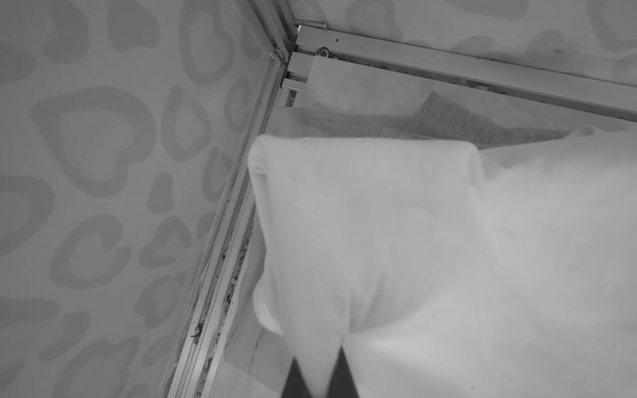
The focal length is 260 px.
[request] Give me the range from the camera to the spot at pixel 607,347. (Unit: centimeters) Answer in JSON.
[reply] {"value_cm": 11.4}
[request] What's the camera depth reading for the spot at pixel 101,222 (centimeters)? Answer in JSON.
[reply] {"value_cm": 19.6}
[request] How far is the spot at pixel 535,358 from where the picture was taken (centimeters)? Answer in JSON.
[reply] {"value_cm": 12.3}
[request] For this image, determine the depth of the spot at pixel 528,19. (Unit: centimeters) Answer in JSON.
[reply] {"value_cm": 19.9}
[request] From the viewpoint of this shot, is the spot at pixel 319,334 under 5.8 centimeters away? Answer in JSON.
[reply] {"value": false}
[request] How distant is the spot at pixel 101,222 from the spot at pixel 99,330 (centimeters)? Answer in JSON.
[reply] {"value_cm": 9.6}
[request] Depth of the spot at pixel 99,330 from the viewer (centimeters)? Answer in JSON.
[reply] {"value_cm": 22.0}
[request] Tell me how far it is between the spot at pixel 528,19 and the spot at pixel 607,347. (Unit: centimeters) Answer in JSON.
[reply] {"value_cm": 21.3}
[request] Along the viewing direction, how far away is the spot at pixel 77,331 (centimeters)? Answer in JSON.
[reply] {"value_cm": 20.3}
